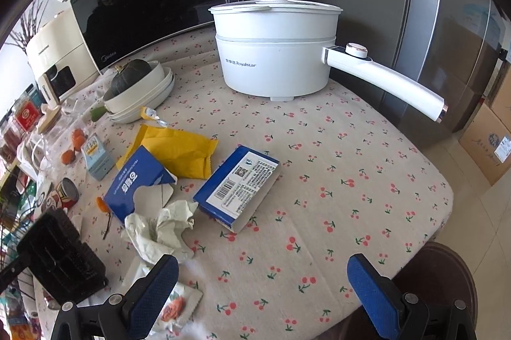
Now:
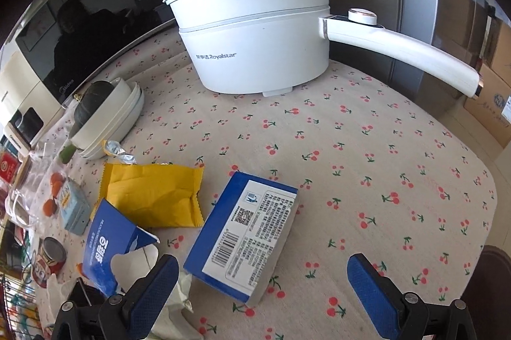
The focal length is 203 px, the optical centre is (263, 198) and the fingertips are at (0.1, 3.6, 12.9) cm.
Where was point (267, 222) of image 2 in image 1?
[256, 177]
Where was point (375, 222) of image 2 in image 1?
[332, 195]
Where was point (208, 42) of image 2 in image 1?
[237, 52]
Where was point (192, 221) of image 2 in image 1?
[202, 174]
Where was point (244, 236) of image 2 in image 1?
[238, 183]
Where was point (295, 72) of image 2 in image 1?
[298, 86]
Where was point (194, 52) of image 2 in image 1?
[224, 56]
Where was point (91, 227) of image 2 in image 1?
[125, 165]
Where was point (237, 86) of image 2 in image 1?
[252, 90]
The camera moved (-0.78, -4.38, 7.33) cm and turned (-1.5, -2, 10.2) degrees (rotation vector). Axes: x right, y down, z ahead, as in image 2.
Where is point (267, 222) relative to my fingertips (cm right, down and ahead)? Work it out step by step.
Match in image 1: (256, 177)
Lens distortion: small
Corrected for the turn = (256, 177) rotated by (1.5, 2, -10.2) degrees = (259, 173)
Disparity in y = 173 − 222 = -49 px
Pixels from centre = 173 − 198 = -25 px
Depth = (focal length × move down − pixels from centre × move ahead) ÷ disparity = (203 × (-4.38) − (-25) × 7.33) ÷ (-49) = (-889.14 − (-183.25)) ÷ (-49) = -705.89 ÷ (-49) = 14.4 cm
Right of the camera = (x − centre x) × depth ÷ focal length = (267 − 263) × 14.4 ÷ 203 = 0.3 cm
Down from the camera = (y − centre y) × depth ÷ focal length = (222 − 198) × 14.4 ÷ 203 = 1.7 cm
Offset = (right, down, depth) − fingertips = (0.3, 1.7, 14.4) − (0.1, 3.6, 12.9) = (0.2, -1.9, 1.5) cm
Between the fingers? no
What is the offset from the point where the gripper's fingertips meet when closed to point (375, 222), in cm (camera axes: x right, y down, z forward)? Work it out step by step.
Match in image 1: (332, 195)
Lens distortion: too large to triangulate
Depth ≈ 14.8 cm
Right of the camera ≈ 9.2 cm
Down from the camera ≈ 2.0 cm
Offset = (right, down, depth) − fingertips = (9.2, 2.0, 14.8) − (0.1, 3.6, 12.9) = (9.1, -1.6, 1.9) cm
Between the fingers? no
